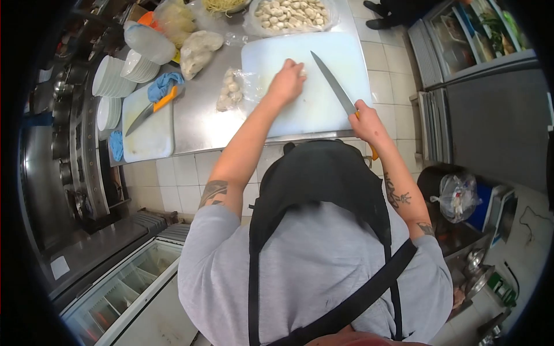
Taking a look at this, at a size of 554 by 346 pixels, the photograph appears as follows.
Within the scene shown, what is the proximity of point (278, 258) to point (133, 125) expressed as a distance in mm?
829

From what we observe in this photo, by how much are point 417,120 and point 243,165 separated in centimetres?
137.3

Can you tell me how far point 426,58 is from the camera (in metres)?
0.801

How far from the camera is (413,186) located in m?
0.340

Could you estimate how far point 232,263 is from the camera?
17.6cm

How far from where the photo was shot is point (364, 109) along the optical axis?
394 mm

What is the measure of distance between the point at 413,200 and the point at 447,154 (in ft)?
3.030

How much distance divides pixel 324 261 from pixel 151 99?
0.754m

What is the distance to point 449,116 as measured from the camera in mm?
727

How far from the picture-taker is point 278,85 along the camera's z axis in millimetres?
394

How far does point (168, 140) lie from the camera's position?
0.545m

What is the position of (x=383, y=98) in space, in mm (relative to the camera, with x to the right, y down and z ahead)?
(757, -589, 1212)

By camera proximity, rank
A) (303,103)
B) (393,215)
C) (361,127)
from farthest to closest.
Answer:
(303,103), (361,127), (393,215)

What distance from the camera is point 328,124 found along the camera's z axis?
0.500m

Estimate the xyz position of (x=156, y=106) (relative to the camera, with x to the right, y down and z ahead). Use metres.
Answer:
(-0.514, -0.247, 0.510)

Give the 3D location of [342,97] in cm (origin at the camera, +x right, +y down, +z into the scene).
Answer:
(14.9, -20.7, 45.9)

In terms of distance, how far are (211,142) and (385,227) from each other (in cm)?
57.1

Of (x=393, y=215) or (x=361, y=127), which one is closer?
(x=393, y=215)

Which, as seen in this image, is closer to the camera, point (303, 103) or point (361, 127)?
point (361, 127)

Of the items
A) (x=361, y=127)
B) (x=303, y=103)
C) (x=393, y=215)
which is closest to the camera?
(x=393, y=215)

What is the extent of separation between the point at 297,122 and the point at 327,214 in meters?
0.338

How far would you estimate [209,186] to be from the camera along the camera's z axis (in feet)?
1.031
